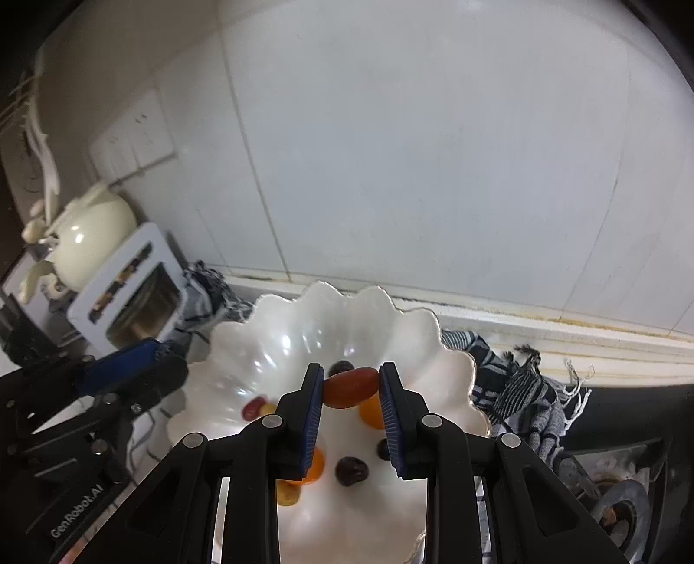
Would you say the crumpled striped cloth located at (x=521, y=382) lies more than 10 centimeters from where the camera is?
yes
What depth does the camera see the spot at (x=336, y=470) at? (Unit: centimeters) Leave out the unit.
20.3
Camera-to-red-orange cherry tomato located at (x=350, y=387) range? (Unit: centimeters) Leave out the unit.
11.4
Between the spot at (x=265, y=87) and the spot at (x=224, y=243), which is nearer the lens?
spot at (x=265, y=87)
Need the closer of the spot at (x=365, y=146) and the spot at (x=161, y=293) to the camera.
spot at (x=365, y=146)
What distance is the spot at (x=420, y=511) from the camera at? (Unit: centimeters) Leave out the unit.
15.6
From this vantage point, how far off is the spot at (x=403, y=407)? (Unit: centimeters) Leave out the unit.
8.9
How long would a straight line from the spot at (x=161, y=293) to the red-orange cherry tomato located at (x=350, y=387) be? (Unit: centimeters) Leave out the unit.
37.2
